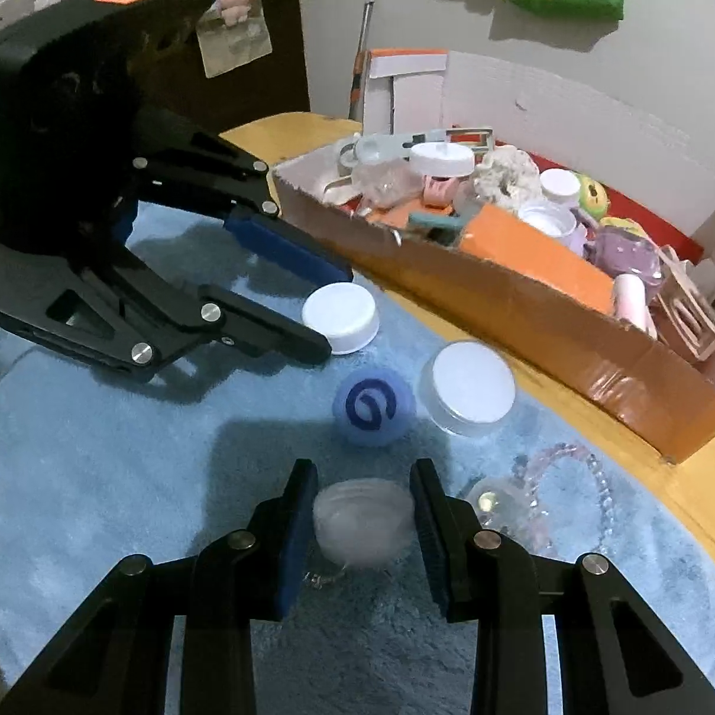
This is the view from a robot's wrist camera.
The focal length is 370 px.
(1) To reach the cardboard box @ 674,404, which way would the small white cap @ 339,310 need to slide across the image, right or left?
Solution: Right.
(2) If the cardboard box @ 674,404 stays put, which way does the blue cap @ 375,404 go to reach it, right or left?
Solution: Right.
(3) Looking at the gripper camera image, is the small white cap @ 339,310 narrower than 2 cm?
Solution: No.
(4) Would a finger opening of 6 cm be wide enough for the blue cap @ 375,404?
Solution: Yes.
